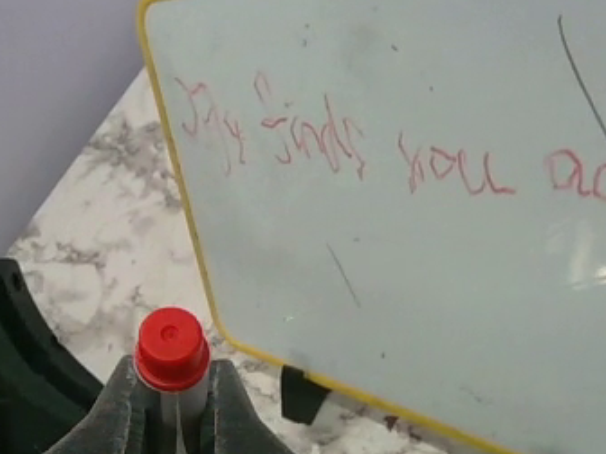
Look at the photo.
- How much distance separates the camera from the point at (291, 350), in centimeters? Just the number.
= 38.8
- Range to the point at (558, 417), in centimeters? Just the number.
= 27.7
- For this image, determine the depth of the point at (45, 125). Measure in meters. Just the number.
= 0.777
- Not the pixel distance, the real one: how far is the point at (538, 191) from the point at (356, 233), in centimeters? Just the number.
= 8.9
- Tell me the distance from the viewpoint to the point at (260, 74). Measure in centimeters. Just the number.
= 32.2
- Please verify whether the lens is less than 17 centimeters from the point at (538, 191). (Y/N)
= N.
